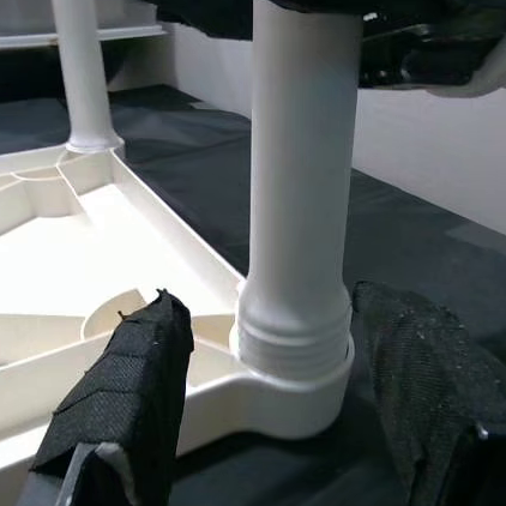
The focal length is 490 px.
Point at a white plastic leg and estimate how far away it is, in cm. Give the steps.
Location: (293, 323)
Opposite edges: (251, 215), (344, 221)
Size in the image = √((344 - 251)² + (221 - 215)²) = 93 px
Physical size ≈ 3.4 cm
Distance from the camera = focal length × physical size / size in the image = 490 × 3.4 / 93 = 17.9 cm
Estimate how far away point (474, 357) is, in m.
0.072
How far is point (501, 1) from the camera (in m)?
0.145
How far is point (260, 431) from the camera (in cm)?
20.7
